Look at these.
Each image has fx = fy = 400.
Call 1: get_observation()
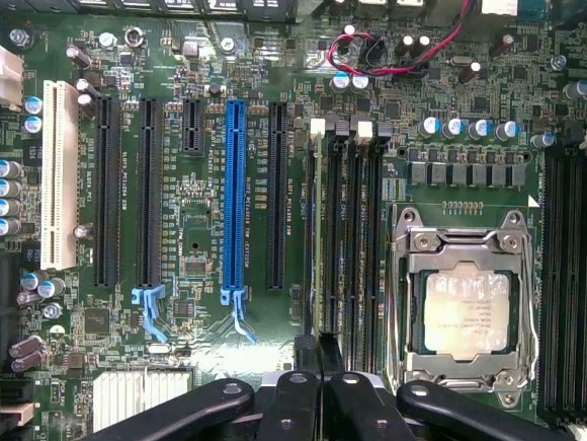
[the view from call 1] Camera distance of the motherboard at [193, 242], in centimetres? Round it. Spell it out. Twenty centimetres
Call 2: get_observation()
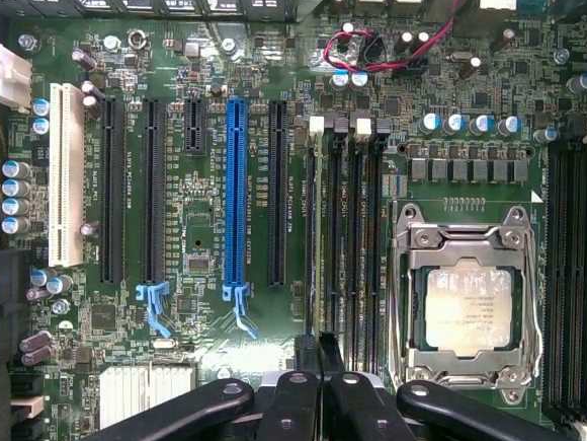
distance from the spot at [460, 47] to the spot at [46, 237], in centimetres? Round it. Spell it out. Twenty-three centimetres
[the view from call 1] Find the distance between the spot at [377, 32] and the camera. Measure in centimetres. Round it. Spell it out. Twenty centimetres
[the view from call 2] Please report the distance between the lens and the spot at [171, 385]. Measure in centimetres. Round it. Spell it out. Nineteen centimetres
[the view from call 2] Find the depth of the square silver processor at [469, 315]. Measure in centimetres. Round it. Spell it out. Twenty centimetres
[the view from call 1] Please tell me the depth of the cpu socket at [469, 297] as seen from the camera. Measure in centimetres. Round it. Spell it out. Twenty centimetres
